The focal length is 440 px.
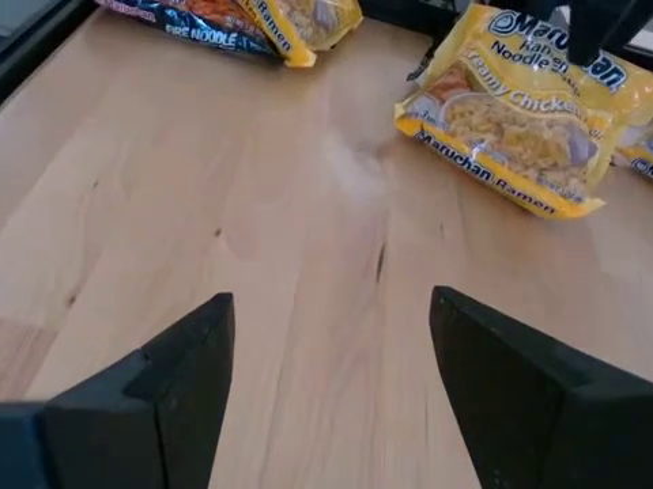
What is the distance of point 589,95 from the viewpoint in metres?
0.299

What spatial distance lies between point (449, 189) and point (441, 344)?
0.215 metres

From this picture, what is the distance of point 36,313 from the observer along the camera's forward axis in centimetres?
17.3

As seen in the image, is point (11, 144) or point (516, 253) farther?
point (516, 253)

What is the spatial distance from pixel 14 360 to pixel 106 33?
24.5 centimetres

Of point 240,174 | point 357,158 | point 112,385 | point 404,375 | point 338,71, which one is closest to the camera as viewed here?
point 112,385

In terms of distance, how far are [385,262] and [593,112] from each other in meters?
0.175

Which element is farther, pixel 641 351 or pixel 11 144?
pixel 641 351

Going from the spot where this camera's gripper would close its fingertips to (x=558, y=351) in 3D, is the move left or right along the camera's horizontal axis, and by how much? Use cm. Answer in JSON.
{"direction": "right", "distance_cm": 3.8}

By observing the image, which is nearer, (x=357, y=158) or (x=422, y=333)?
(x=422, y=333)

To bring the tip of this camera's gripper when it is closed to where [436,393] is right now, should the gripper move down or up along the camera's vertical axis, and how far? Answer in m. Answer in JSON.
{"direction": "down", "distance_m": 0.048}

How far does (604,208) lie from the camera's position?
1.090ft

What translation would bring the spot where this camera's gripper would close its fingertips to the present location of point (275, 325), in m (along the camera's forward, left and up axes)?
(0.092, 0.024, -0.018)

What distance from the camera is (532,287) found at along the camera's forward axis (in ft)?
0.866

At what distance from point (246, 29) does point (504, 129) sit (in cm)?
18.9

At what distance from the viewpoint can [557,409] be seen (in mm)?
64

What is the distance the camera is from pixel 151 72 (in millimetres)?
289

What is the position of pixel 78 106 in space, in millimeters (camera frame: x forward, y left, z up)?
(251, 148, 83)

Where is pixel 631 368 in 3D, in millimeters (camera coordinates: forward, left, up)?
(247, -159, -65)

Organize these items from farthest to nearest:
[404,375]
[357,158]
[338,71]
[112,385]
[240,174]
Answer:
1. [338,71]
2. [357,158]
3. [240,174]
4. [404,375]
5. [112,385]

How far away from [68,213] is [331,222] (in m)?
0.136

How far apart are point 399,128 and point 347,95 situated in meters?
0.052

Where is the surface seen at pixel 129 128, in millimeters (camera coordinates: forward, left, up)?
(253, 116, 69)

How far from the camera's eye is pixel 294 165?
271 mm

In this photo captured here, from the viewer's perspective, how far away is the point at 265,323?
20.1 cm

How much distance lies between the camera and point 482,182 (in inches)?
12.27

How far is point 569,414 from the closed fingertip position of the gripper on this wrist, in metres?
0.058
